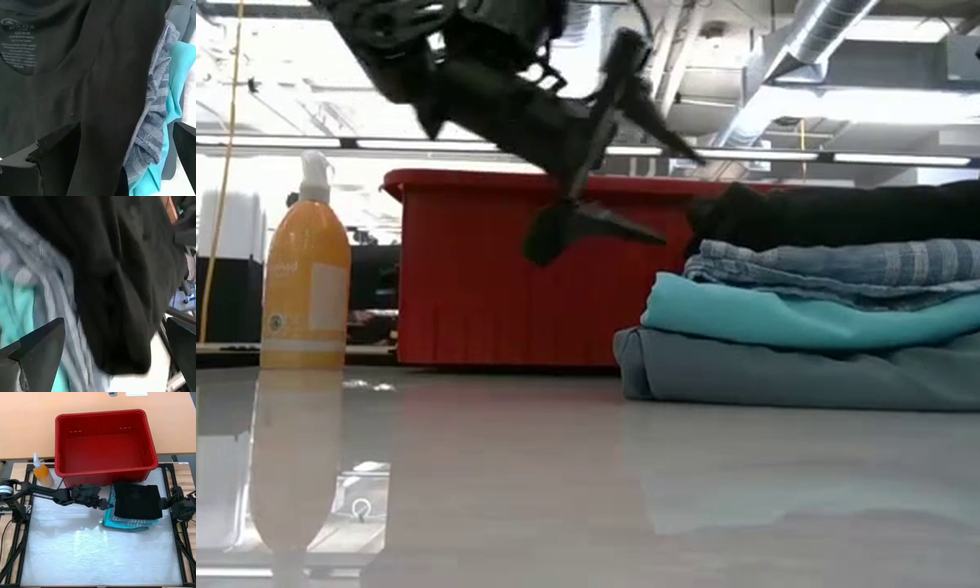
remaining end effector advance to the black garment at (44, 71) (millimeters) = 51
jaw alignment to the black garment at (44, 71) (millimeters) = left 66, up 26
